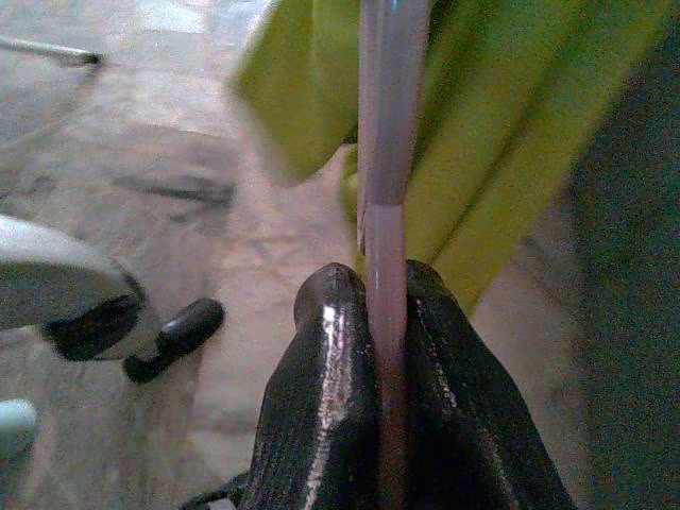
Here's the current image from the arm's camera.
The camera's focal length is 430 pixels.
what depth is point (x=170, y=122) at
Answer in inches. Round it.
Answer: 35
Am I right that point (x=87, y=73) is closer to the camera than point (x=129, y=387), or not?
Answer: No.
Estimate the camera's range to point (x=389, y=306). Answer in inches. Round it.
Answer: 3
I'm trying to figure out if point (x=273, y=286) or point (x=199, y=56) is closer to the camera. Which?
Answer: point (x=273, y=286)
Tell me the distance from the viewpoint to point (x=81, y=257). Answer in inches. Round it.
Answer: 15
